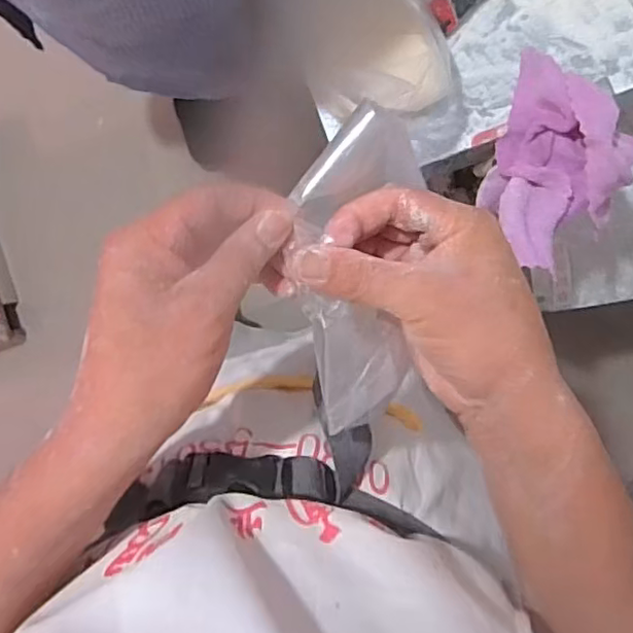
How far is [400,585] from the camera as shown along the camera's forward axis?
12.21 inches

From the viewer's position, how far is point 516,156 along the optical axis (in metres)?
0.567

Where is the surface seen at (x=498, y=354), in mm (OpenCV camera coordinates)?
(86, 14, 300)

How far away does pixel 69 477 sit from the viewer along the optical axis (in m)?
0.298

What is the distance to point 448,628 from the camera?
0.955ft

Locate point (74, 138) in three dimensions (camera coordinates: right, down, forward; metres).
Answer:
(-0.614, -0.473, 1.585)

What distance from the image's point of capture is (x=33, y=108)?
1.557 meters

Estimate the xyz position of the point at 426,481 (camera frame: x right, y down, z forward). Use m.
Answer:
(0.077, 0.104, 0.455)

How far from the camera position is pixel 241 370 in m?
0.566

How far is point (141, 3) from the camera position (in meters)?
0.571

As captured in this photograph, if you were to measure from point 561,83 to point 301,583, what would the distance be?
17.80 inches

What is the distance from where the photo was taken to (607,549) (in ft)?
1.065

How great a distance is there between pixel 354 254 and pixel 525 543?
0.176 m

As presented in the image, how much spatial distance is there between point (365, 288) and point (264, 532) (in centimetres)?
12.8

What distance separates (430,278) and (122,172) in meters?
1.448

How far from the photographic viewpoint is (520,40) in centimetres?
66.6
